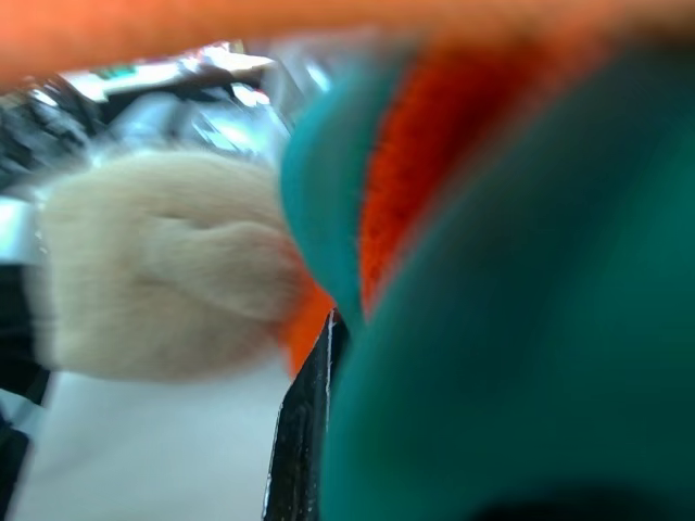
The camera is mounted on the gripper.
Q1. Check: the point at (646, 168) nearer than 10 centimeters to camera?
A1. Yep

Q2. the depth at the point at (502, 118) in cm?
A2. 6.7 centimeters

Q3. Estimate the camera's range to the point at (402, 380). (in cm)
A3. 6.5 centimeters

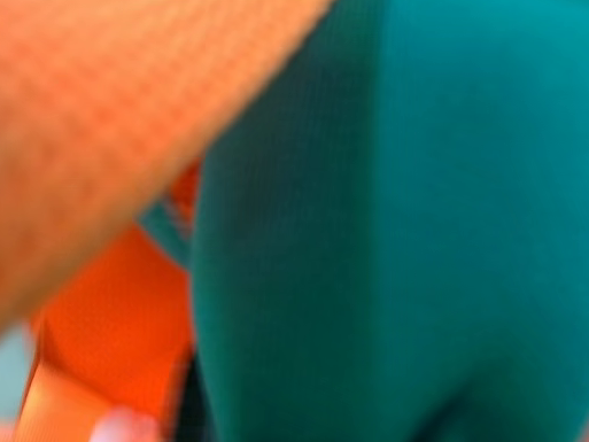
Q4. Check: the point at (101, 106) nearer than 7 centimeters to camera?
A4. Yep

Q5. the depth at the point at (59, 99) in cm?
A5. 4.1 centimeters

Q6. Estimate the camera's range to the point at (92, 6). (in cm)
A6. 4.2 centimeters

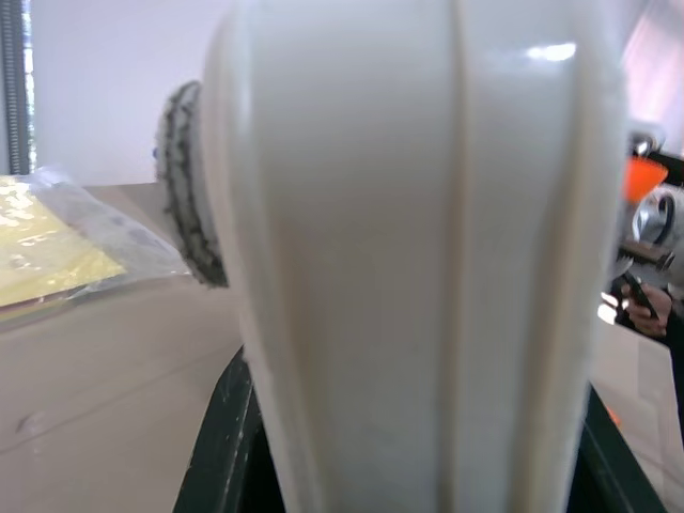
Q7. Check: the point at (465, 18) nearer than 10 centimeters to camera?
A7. Yep

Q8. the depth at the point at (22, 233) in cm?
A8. 44.7 centimeters

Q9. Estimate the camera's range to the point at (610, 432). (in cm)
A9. 6.8 centimeters

